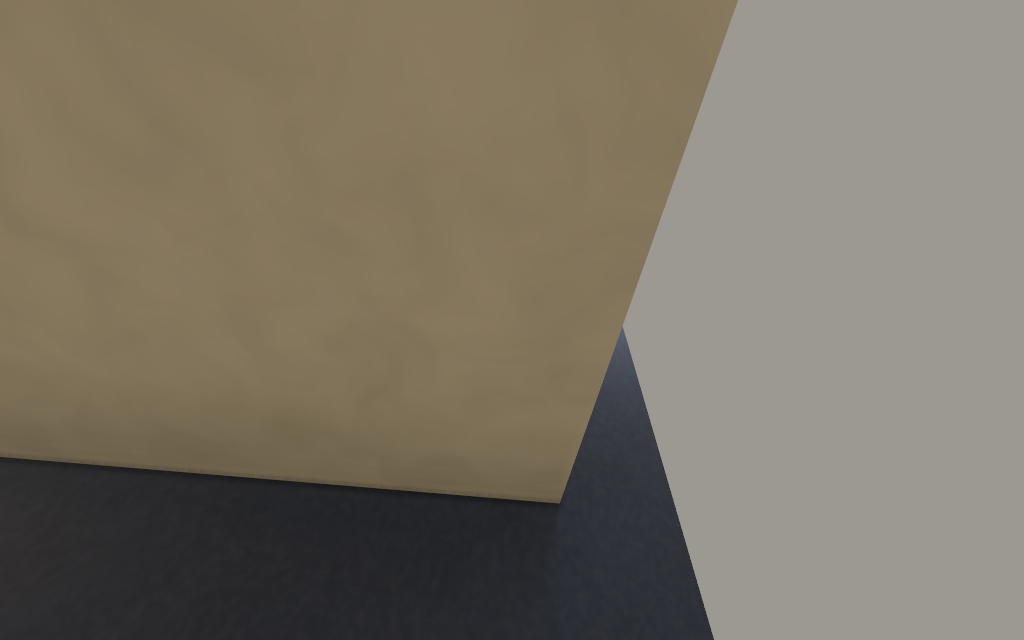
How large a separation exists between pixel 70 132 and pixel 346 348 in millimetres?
842

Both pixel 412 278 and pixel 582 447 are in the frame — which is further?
pixel 582 447

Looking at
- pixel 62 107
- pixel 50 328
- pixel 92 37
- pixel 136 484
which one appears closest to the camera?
pixel 92 37

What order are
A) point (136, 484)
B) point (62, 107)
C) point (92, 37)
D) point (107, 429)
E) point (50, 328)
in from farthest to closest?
point (136, 484) → point (107, 429) → point (50, 328) → point (62, 107) → point (92, 37)

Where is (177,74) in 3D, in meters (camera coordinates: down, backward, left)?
(-0.535, -0.828, 0.728)

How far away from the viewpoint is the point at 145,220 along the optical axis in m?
1.05

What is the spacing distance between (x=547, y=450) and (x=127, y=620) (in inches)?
69.14

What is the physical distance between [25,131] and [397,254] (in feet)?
2.96

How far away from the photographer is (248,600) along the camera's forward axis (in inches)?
61.03

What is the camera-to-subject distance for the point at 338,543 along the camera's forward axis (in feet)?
5.71

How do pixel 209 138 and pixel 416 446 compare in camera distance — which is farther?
pixel 416 446

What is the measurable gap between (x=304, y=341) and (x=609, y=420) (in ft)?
5.97

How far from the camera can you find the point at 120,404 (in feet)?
5.21

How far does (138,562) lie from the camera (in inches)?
63.64

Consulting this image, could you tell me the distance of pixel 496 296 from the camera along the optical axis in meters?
1.17

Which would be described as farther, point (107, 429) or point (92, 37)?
point (107, 429)

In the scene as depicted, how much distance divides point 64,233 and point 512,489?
187.3 centimetres

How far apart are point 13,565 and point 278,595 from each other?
110.1cm

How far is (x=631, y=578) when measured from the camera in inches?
68.31

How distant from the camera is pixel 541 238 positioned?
1.04m

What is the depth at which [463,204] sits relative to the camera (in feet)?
3.23

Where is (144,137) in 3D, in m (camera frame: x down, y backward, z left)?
(-0.438, -0.914, 0.883)

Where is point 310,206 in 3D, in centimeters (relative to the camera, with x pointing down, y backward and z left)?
(-30.0, -100.6, 53.3)
